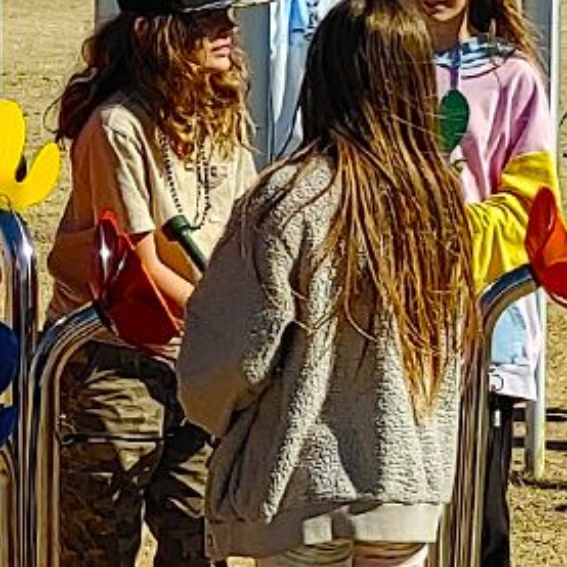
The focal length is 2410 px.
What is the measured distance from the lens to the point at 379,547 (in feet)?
13.5

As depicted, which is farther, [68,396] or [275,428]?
[68,396]

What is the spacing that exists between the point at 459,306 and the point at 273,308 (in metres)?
0.37

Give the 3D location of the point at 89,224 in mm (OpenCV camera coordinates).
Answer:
(-403, -123, 4993)

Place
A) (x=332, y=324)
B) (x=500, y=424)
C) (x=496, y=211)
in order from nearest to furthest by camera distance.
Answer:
(x=332, y=324) < (x=496, y=211) < (x=500, y=424)

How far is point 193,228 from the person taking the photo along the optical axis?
16.1 ft

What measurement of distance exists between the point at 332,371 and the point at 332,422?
0.09 m

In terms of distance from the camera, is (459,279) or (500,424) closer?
(459,279)

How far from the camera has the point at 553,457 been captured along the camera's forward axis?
345 inches

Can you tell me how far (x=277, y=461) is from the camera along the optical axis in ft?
13.2

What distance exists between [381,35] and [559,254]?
2.20ft

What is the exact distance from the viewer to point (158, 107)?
4929mm

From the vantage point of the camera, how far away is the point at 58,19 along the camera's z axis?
2765 centimetres

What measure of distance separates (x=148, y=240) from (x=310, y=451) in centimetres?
90

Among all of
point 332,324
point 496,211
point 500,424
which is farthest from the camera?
point 500,424

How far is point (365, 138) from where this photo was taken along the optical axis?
4.03m

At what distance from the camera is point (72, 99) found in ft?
16.6

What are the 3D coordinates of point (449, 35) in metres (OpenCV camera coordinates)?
(0.37, -0.55, 5.39)

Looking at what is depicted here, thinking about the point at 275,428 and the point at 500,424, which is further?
the point at 500,424

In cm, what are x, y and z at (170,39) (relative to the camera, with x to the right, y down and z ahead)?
(-23, -50, 491)

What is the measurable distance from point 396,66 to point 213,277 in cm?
46

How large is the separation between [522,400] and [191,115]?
113cm

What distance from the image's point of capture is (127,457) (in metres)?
5.16
